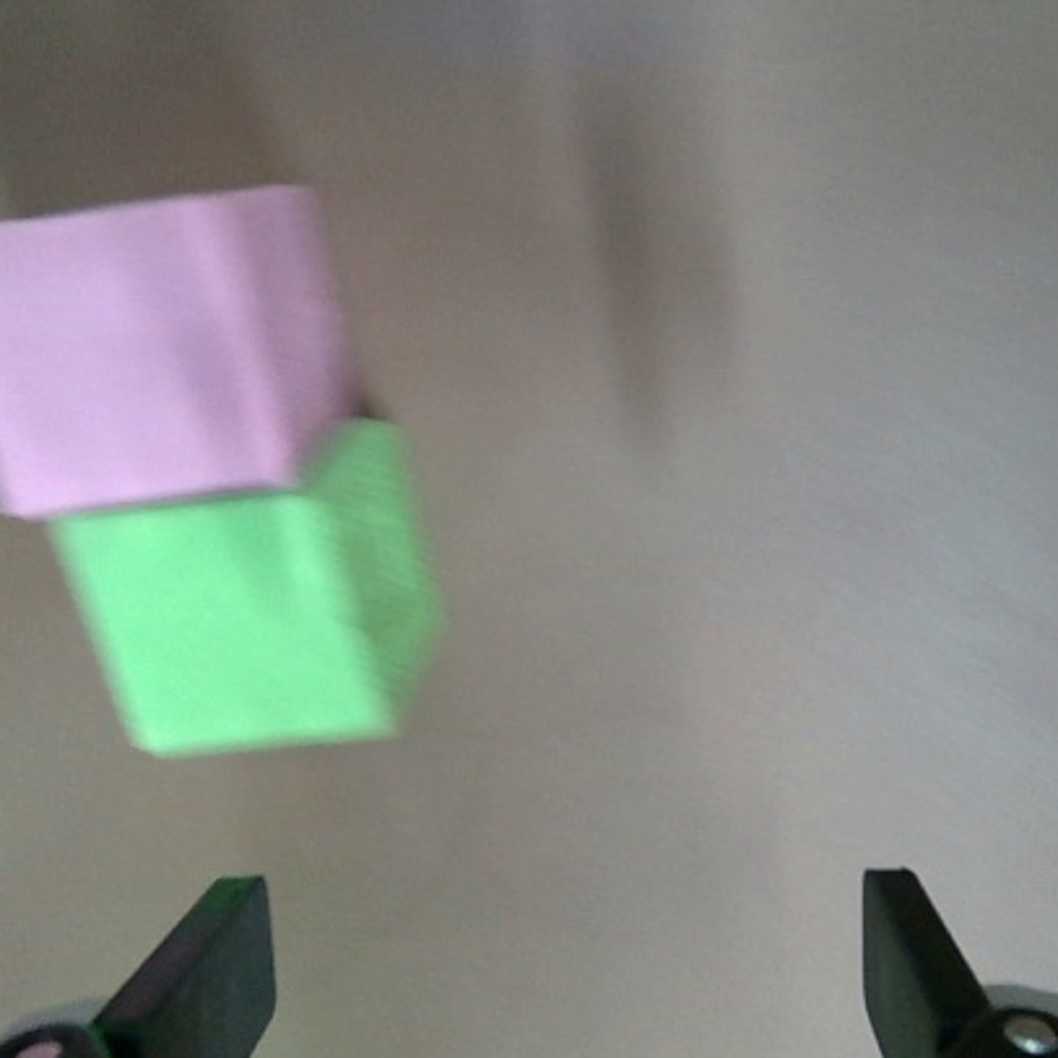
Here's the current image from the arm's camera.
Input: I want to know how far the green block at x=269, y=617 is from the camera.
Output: 22.2 cm
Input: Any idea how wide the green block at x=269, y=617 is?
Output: 6.0 cm
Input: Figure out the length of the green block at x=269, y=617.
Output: 8.5 cm
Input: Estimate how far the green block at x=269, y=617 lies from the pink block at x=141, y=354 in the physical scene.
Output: 6.1 cm
